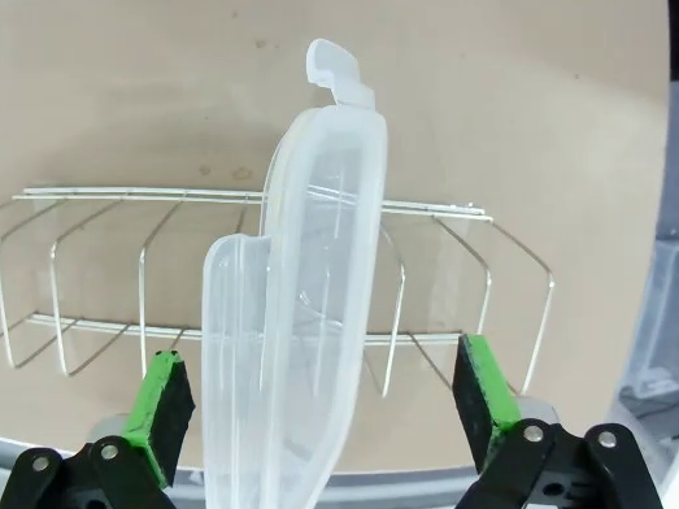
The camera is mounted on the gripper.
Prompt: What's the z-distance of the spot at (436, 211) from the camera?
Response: 0.293 m.

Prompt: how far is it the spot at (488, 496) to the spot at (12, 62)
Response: 0.332 m.

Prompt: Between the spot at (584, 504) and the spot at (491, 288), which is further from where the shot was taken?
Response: The spot at (491, 288).

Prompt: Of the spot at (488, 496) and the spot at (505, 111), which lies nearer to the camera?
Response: The spot at (488, 496).

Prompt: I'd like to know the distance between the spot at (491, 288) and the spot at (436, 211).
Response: 0.070 m.

